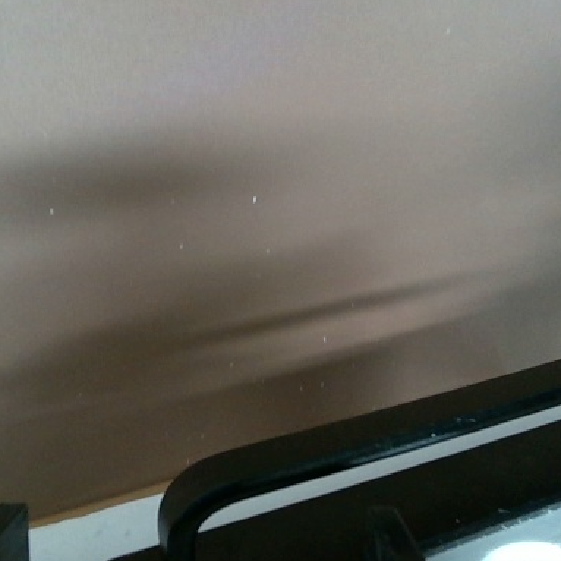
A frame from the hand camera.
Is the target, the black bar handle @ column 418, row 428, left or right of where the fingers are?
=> From what I can see, right.
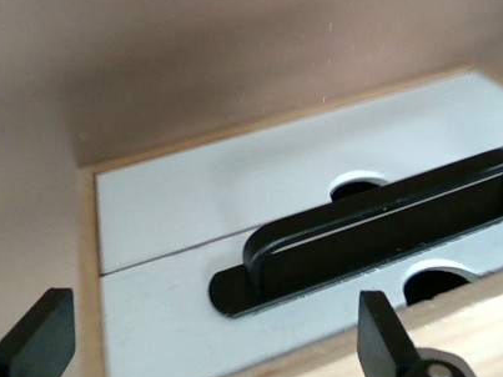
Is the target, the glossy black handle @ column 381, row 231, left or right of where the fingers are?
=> From what I can see, right.
